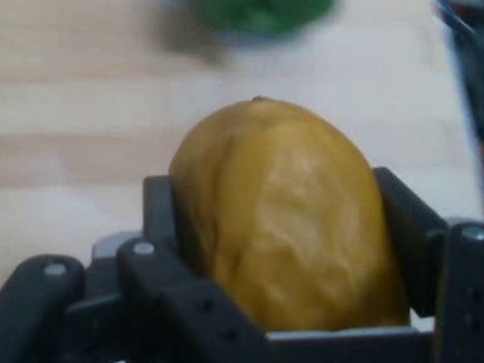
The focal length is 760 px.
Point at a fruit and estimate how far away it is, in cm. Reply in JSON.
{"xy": [288, 217], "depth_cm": 14.9}
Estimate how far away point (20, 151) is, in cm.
33.9
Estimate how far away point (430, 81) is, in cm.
37.4
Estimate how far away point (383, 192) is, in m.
0.164
